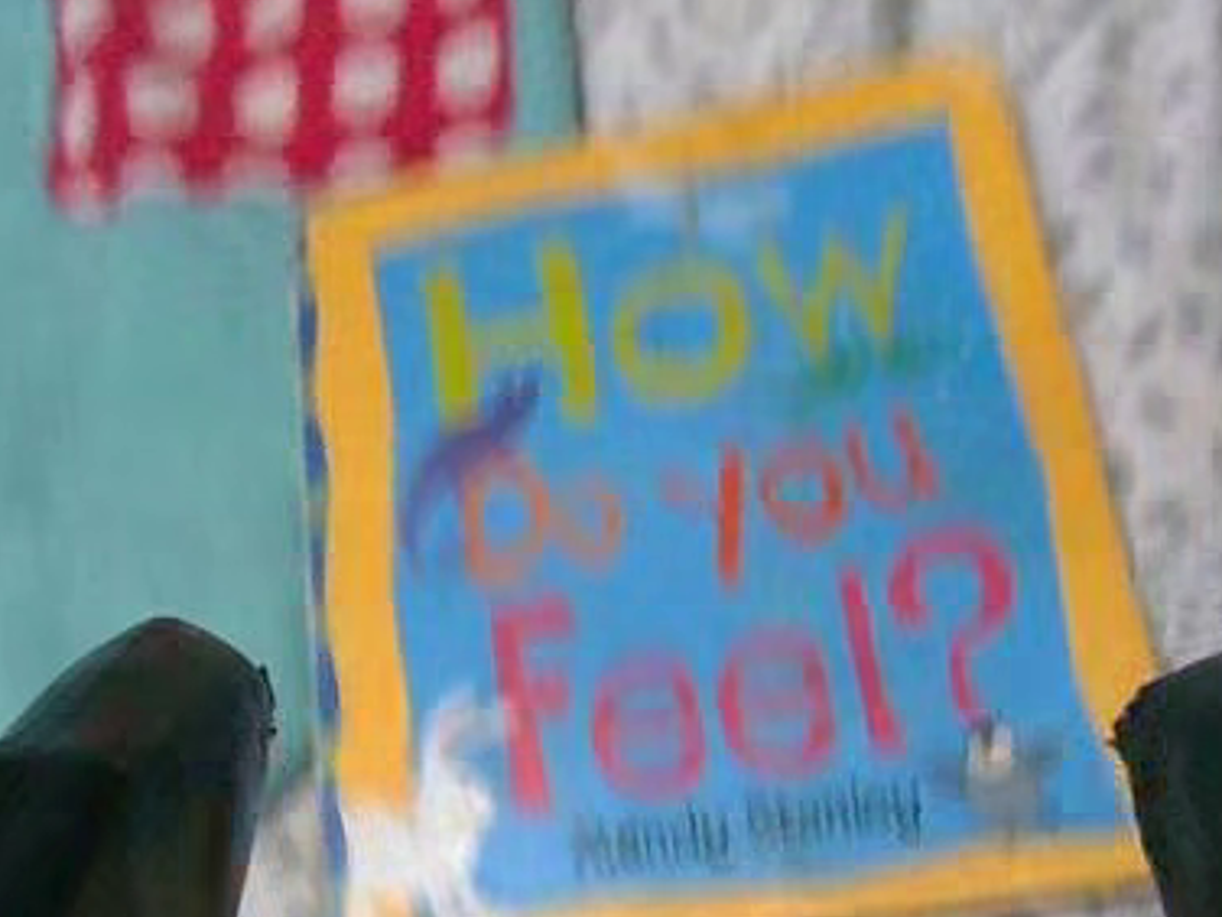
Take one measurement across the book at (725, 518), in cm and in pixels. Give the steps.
Physical size ~ 17.5 cm
Endpoints: (317, 570), (1104, 470)
Apparent size = sqrt((1104 - 317)**2 + (570 - 470)**2) = 793 px
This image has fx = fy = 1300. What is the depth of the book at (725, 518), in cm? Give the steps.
Depth = focal length * physical size / apparent size = 1300 * 17.5 / 793 = 28.7 cm
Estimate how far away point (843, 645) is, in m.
0.270
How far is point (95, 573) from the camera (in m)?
0.318
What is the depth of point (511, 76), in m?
0.338
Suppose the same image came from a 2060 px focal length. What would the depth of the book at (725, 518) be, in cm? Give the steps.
Depth = focal length * physical size / apparent size = 2060 * 17.5 / 793 = 45.5 cm
